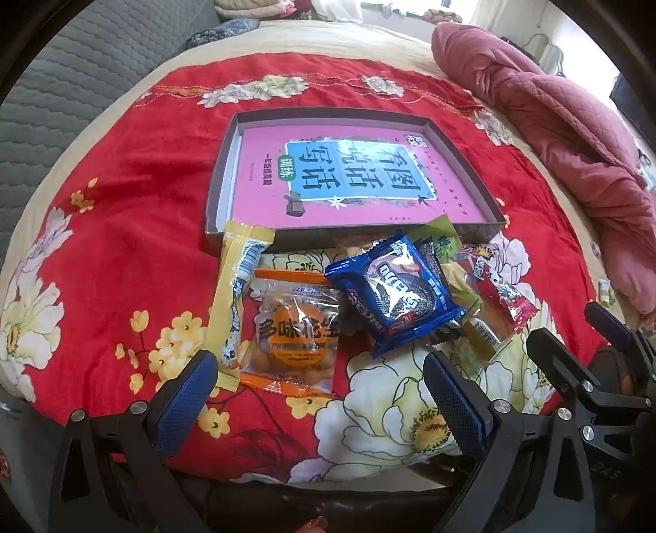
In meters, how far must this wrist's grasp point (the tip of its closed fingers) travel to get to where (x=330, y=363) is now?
0.04

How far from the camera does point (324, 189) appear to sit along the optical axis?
0.25 metres

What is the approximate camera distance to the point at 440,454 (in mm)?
155

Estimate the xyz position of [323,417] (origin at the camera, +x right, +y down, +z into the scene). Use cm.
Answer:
(0.0, 9.1, 15.3)

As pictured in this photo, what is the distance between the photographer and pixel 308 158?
0.914ft

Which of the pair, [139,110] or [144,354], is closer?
[144,354]

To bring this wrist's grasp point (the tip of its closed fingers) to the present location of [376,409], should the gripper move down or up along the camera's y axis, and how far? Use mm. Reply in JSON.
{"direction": "down", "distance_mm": 55}

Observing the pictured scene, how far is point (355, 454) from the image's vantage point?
0.486 ft

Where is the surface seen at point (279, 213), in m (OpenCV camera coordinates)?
(-0.041, -0.064, 0.233)

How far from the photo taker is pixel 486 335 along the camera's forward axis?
0.534 feet

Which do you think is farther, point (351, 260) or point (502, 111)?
point (502, 111)

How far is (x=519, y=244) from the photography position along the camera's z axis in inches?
9.50

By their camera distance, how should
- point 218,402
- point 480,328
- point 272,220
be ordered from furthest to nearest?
point 272,220, point 480,328, point 218,402

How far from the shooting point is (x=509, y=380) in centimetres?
17.2

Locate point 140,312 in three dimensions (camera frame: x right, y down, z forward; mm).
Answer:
(-152, 26, 169)

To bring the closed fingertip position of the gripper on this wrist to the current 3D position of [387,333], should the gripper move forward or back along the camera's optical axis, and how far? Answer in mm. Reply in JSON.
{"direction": "forward", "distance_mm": 20}

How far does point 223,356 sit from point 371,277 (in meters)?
0.11

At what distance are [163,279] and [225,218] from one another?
8.0 centimetres

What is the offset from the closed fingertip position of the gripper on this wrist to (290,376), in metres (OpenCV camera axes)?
(-0.022, 0.030, 0.030)

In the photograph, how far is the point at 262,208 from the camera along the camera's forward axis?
0.23m

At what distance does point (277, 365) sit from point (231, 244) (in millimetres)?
88

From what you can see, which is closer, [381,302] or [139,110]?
[381,302]

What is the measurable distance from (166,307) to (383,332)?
6.51 inches

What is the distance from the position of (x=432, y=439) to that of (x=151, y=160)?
41.5cm

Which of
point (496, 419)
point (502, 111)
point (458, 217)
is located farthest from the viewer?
point (502, 111)

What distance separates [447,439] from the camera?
0.15 metres

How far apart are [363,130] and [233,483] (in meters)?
0.44
